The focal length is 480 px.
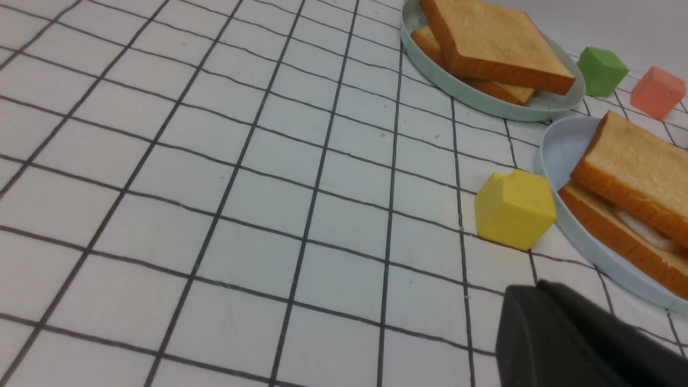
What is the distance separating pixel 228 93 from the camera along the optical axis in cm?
32.5

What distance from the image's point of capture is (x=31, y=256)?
0.205 m

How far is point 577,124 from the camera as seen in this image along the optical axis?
412 mm

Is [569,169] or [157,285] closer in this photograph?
[157,285]

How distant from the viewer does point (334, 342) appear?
22.1 centimetres

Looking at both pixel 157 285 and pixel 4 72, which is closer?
pixel 157 285

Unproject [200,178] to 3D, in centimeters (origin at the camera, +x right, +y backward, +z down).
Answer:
(-8.0, -26.5, -1.1)

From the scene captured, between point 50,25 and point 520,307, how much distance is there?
13.45 inches

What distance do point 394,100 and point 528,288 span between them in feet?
0.954

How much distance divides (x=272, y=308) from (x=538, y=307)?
0.144 metres

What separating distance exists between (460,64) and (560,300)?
317 millimetres

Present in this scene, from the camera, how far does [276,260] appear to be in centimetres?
24.2

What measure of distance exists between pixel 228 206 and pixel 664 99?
47.2 centimetres

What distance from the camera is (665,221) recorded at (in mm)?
318

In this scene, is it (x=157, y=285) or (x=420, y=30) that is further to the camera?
(x=420, y=30)

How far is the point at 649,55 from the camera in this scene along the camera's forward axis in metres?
0.564

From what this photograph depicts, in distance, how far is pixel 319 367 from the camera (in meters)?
0.210

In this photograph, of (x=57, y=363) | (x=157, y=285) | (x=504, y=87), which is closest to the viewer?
(x=57, y=363)

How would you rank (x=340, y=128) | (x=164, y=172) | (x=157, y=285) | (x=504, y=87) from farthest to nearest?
(x=504, y=87)
(x=340, y=128)
(x=164, y=172)
(x=157, y=285)

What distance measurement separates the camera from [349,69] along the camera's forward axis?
1.300 ft

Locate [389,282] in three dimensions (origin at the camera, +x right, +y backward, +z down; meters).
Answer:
(0.022, -0.255, 0.044)

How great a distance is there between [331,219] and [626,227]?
0.692ft

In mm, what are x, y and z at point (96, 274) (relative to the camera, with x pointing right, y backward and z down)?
(-106, -207, 32)
